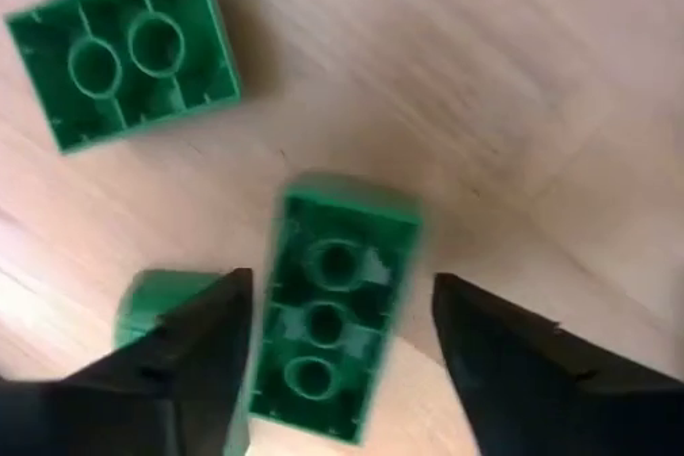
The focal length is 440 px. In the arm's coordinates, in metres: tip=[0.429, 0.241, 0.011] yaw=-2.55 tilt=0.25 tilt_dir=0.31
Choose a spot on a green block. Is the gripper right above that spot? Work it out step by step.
Green block: pixel (123, 49)
Where the gripper would land: (350, 292)
Gap right in the picture ≈ -0.049 m
Gap up in the picture ≈ 0.057 m
Picture right, in the arm's axes = (cos(yaw), sin(yaw)) = (cos(-2.55), sin(-2.55)) = (-0.830, -0.558)
Picture up, in the arm's axes = (-sin(yaw), cos(yaw)) = (0.558, -0.830)
Move = gap right × picture right + gap up × picture up = -0.049 × (-0.830, -0.558) + 0.057 × (0.558, -0.830) = (0.072, -0.020) m
Target = tip + move = (0.429, 0.241) + (0.072, -0.020) = (0.501, 0.221) m
Length of the move = √(0.072² + (-0.020)²) = 0.075 m
Lined up (within 0.02 m)? 0.075 ≥ 0.02, so no
